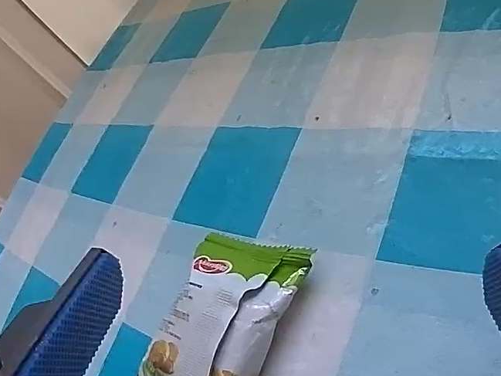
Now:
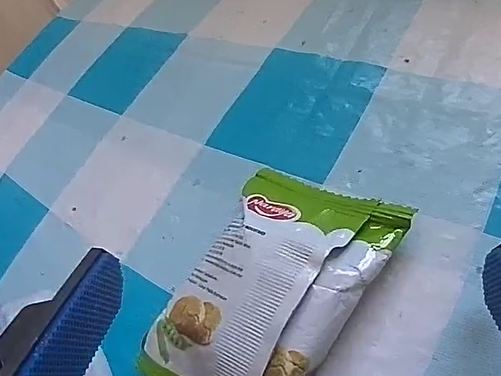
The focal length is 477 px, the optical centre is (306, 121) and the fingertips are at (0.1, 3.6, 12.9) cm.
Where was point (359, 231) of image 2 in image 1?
[272, 274]
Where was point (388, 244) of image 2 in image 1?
[293, 281]
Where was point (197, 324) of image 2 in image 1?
[165, 359]
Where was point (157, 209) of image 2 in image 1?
[142, 279]
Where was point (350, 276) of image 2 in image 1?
[262, 309]
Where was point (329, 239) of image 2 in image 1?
[247, 284]
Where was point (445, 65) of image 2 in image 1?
[348, 116]
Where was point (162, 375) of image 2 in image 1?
out of view
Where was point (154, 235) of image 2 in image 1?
[141, 300]
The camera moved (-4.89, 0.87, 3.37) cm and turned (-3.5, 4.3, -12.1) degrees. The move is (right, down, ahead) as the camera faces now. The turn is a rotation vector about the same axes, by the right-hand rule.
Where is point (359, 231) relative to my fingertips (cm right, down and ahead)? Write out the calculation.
Same point in image 1: (272, 274)
Lens distortion: small
Corrected for the turn = (272, 274) rotated by (3.5, -4.3, 12.1) degrees = (209, 230)
Shift in x = 209 - 359 = -150 px
Pixels from centre = 209 - 306 = -97 px
Depth = (focal length · move right - pixels from centre · move ahead) / shift = (477 · (-4.89) - (-97) · 3.37) / (-150) = (-2332.53 - (-326.89)) / (-150) = -2005.64 / (-150) = 13.4 cm
Right of the camera = (x - centre x) · depth / focal length = (359 - 306) · 13.4 / 477 = 1.5 cm
Down from the camera = (y - centre y) · depth / focal length = (231 - 121) · 13.4 / 477 = 3.1 cm
Offset = (right, down, depth) - fingertips = (1.5, 3.1, 13.4) - (0.1, 3.6, 12.9) = (1.4, -0.5, 0.5) cm
Between the fingers? yes
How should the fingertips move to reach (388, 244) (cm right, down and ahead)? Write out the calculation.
Same point in image 1: (293, 281)
Lens distortion: small
Corrected for the turn = (293, 281) rotated by (3.5, -4.3, 12.1) degrees = (228, 241)
Shift in x = 228 - 388 = -160 px
Pixels from centre = 228 - 306 = -78 px
Depth = (focal length · move right - pixels from centre · move ahead) / shift = (477 · (-4.89) - (-78) · 3.37) / (-160) = (-2332.53 - (-262.86)) / (-160) = -2069.67 / (-160) = 12.9 cm
Right of the camera = (x - centre x) · depth / focal length = (388 - 306) · 12.9 / 477 = 2.2 cm
Down from the camera = (y - centre y) · depth / focal length = (244 - 121) · 12.9 / 477 = 3.3 cm
Offset = (right, down, depth) - fingertips = (2.2, 3.3, 12.9) - (0.1, 3.6, 12.9) = (2.1, -0.3, 0.0) cm
Between the fingers? maybe
